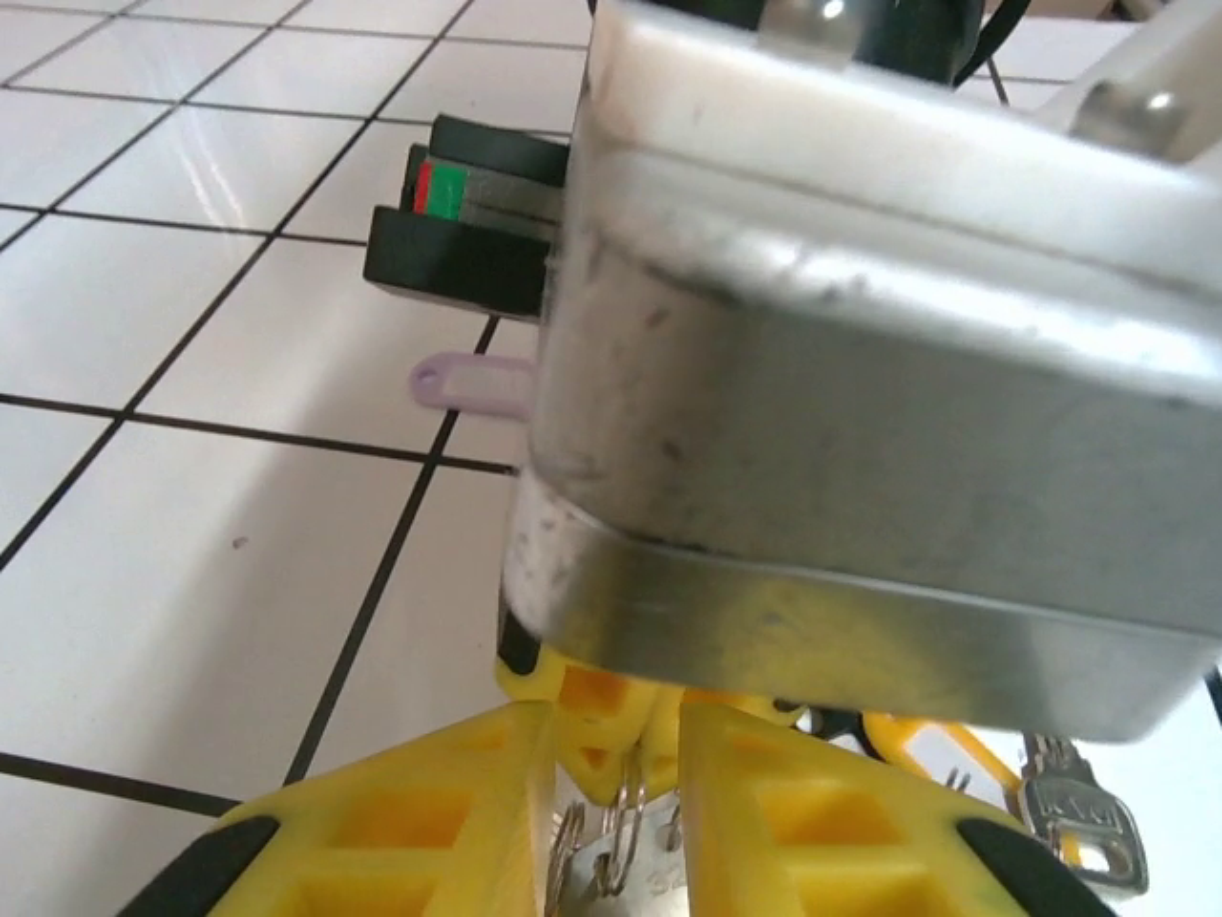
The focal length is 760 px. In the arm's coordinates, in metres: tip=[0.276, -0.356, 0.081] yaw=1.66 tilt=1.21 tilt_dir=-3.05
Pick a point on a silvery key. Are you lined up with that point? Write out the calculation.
Silvery key: pixel (1083, 826)
Going straight down, the gripper lands at: (618, 737)
Gap right in the picture ≈ 0.094 m
Gap up in the picture ≈ 0.010 m (as if seen from straight overhead; perspective puts the point's pixel below the landing spot)
Picture right, in the arm's axes = (cos(yaw), sin(yaw)) = (cos(1.66), sin(1.66)) = (-0.089, 0.996)
Picture up, in the arm's axes = (-sin(yaw), cos(yaw)) = (-0.996, -0.089)
Move = gap right × picture right + gap up × picture up = 0.094 × (-0.089, 0.996) + 0.010 × (-0.996, -0.089) = (-0.018, 0.093) m
New position = tip + move = (0.276, -0.356) + (-0.018, 0.093) = (0.258, -0.263) m
Distance to move = √((-0.018)² + 0.093²) = 0.095 m
Lined up (within 0.02 m)? 0.095 ≥ 0.02, so no
